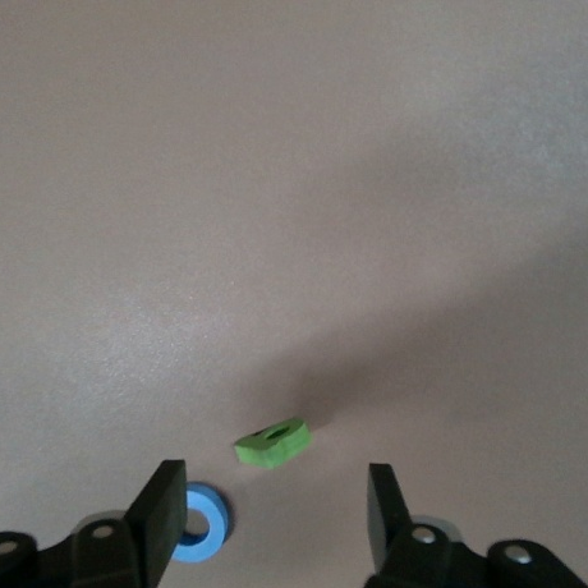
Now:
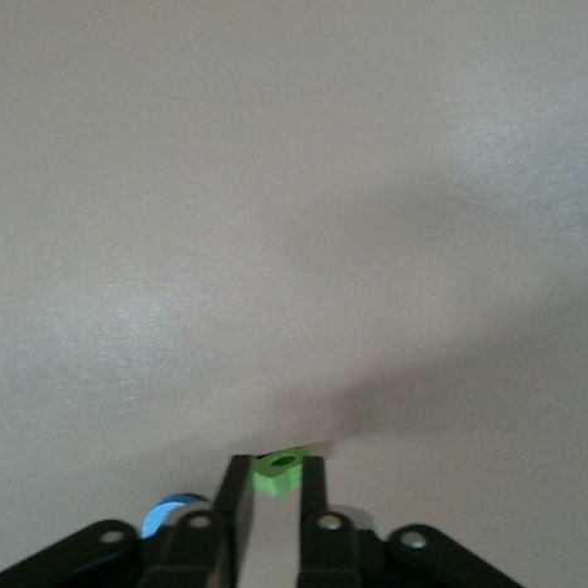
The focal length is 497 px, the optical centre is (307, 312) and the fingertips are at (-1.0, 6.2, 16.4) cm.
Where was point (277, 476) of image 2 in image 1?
[271, 448]
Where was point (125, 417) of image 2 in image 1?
[118, 415]
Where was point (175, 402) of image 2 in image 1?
[164, 392]
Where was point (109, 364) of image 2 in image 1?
[93, 365]
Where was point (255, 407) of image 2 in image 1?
[244, 385]
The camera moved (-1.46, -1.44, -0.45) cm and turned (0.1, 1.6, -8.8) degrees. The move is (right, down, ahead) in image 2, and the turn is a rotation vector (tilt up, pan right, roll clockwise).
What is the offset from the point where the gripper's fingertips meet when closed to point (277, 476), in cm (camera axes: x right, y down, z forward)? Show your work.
In image 1: (271, 448)
Lens distortion: small
Without the rotation = (271, 448) rotated by (-0.1, -1.6, 8.8) degrees = (237, 441)
Disparity in x = 237 − 277 = -40 px
Pixels from centre = 237 − 307 = -70 px
Depth = (focal length × move right − pixels from centre × move ahead) / disparity = (497 × (-1.46) − (-70) × (-0.45)) / (-40) = (-725.62 − 31.5) / (-40) = -757.12 / (-40) = 18.9 cm
Right of the camera = (x − centre x) × depth / focal length = (277 − 307) × 18.9 / 497 = -1.1 cm
Down from the camera = (y − centre y) × depth / focal length = (476 − 312) × 18.9 / 497 = 6.2 cm
Offset = (right, down, depth) − fingertips = (-1.1, 6.2, 18.9) − (-1.0, 6.2, 16.4) = (-0.1, 0.0, 2.5) cm
Between the fingers? no
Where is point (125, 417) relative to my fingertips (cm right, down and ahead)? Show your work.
In image 1: (118, 415)
Lens distortion: small
Without the rotation = (118, 415) rotated by (-0.1, -1.6, 8.8) degrees = (88, 386)
Disparity in x = 88 − 125 = -37 px
Pixels from centre = 88 − 307 = -219 px
Depth = (focal length × move right − pixels from centre × move ahead) / disparity = (497 × (-1.46) − (-219) × (-0.45)) / (-37) = (-725.62 − 98.55) / (-37) = -824.17 / (-37) = 22.3 cm
Right of the camera = (x − centre x) × depth / focal length = (125 − 307) × 22.3 / 497 = -8.2 cm
Down from the camera = (y − centre y) × depth / focal length = (417 − 312) × 22.3 / 497 = 4.7 cm
Offset = (right, down, depth) − fingertips = (-8.2, 4.7, 22.3) − (-1.0, 6.2, 16.4) = (-7.2, -1.5, 5.9) cm
Between the fingers? no
